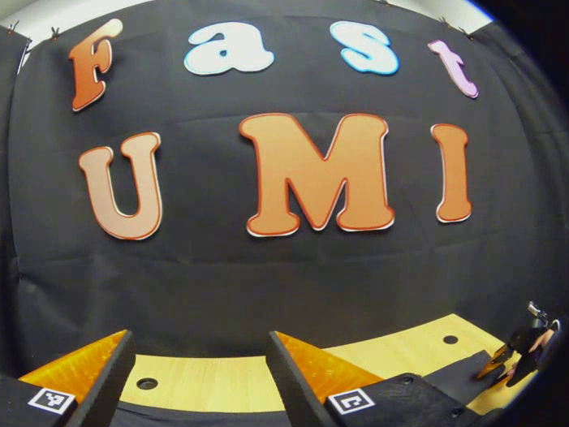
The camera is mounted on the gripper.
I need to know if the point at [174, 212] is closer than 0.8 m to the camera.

Yes

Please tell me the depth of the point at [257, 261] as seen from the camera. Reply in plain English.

Around 0.571 m.

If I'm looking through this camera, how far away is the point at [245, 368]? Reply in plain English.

0.540 m, roughly.

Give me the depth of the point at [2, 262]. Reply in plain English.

About 0.405 m from the camera.

